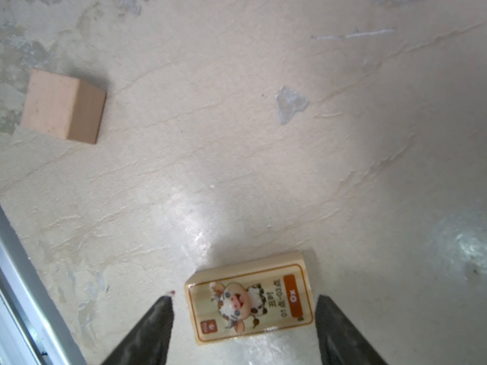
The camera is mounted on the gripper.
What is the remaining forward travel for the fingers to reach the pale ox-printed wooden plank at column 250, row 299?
1.2 centimetres or so.
